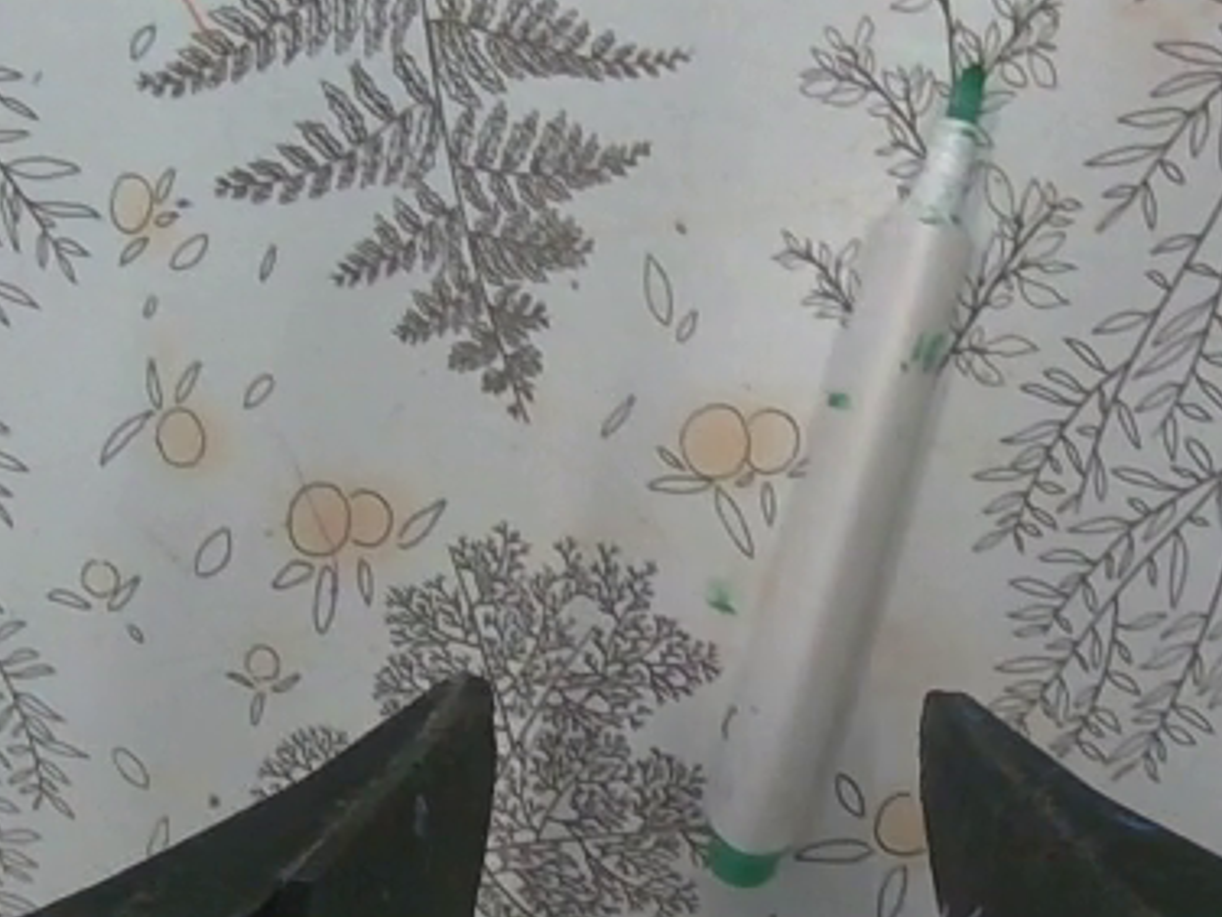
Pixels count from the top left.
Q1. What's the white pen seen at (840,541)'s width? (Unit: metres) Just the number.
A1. 0.015

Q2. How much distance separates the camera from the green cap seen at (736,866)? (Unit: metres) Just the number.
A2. 0.184

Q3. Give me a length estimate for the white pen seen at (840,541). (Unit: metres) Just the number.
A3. 0.114

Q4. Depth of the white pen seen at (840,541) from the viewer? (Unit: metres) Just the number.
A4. 0.176

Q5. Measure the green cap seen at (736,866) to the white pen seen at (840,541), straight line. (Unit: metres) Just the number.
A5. 0.049

